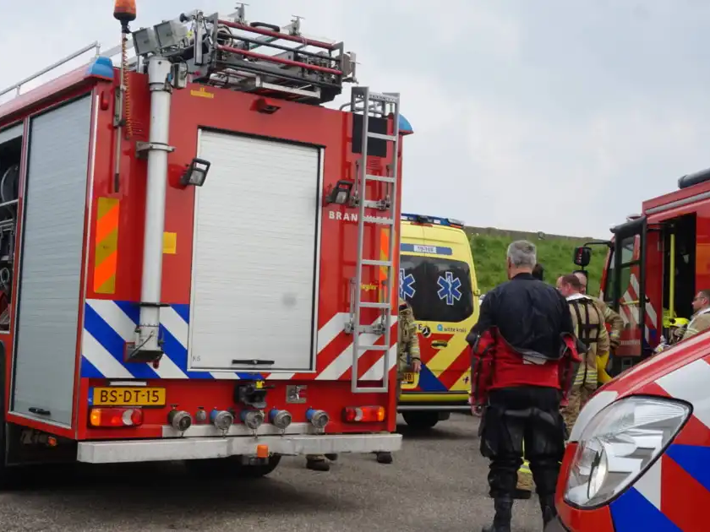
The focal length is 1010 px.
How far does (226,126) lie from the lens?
22.6ft

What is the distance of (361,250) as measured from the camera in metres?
7.28

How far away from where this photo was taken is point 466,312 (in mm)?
12122

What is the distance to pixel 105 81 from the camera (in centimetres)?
652

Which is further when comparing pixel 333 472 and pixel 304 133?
pixel 333 472

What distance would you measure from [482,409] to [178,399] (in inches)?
78.3

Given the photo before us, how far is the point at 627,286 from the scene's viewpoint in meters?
10.7

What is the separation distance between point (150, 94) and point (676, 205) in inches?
221

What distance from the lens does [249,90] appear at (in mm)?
7139

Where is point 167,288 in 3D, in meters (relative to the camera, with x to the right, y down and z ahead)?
(-1.22, 0.15, 6.60)

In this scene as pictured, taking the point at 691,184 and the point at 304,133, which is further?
the point at 691,184

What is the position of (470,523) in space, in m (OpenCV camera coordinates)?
(0.78, 1.76, 6.89)

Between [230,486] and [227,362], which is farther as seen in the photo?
[230,486]

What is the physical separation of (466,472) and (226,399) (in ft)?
10.7

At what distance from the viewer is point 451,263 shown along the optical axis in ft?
39.8

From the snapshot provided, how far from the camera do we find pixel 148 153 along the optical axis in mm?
6515

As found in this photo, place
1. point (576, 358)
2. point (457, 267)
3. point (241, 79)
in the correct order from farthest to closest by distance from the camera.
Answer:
point (457, 267)
point (241, 79)
point (576, 358)

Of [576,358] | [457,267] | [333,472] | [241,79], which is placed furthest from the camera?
[457,267]

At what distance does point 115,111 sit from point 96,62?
33 cm

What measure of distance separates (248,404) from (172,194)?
151cm

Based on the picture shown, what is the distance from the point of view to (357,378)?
23.8 ft

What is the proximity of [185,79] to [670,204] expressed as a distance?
5.44 meters

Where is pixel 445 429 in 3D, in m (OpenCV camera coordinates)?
(1.17, 2.12, 13.15)
